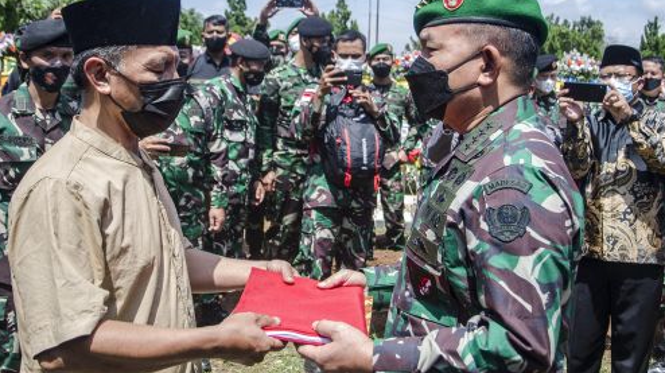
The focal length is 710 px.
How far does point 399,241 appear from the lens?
373 inches

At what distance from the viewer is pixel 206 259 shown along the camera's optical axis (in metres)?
2.63

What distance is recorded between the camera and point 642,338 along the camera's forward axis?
4.39m

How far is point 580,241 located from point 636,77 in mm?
2874

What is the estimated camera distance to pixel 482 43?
2111 mm

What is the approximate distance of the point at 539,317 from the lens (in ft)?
5.76

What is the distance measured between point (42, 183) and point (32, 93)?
8.39ft

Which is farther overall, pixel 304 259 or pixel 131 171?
pixel 304 259

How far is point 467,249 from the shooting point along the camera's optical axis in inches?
74.0

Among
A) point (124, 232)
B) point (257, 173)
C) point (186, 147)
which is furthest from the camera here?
point (257, 173)

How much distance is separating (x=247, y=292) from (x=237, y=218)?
167 inches

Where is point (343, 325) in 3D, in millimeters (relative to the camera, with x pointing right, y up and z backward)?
(32, -393, -2000)

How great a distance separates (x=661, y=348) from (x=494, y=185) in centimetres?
497

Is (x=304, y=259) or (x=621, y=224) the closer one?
(x=621, y=224)

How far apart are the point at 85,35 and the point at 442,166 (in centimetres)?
117

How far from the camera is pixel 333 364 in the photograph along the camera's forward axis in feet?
6.33

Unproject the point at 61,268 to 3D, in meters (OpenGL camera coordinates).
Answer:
(-0.71, -0.21, -1.85)

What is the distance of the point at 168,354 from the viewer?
6.15 feet

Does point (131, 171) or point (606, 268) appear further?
point (606, 268)

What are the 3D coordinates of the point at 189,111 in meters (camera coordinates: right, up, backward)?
(-1.14, 0.60, -5.65)

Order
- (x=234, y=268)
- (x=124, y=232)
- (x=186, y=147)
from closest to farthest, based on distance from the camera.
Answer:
(x=124, y=232)
(x=234, y=268)
(x=186, y=147)

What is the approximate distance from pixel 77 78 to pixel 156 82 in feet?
0.80

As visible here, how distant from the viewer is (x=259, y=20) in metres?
9.52
